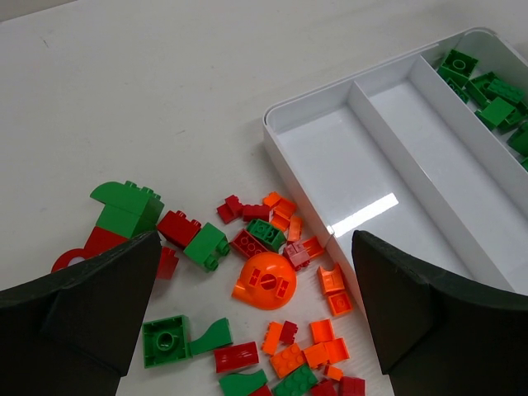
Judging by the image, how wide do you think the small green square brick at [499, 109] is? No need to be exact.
2cm wide.

